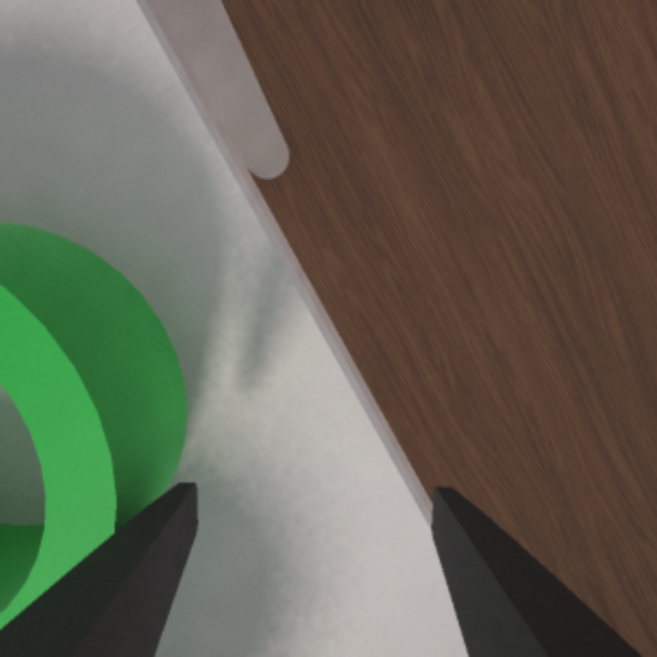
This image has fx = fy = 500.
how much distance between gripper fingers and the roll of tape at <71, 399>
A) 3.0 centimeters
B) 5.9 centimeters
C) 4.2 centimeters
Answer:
B
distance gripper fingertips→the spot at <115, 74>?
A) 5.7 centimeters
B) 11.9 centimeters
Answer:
B
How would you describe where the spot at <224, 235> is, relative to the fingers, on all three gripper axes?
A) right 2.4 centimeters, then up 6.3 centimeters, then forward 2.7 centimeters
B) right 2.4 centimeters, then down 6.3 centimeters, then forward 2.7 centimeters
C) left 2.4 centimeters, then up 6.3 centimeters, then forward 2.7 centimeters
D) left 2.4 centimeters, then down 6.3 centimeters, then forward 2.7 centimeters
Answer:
C
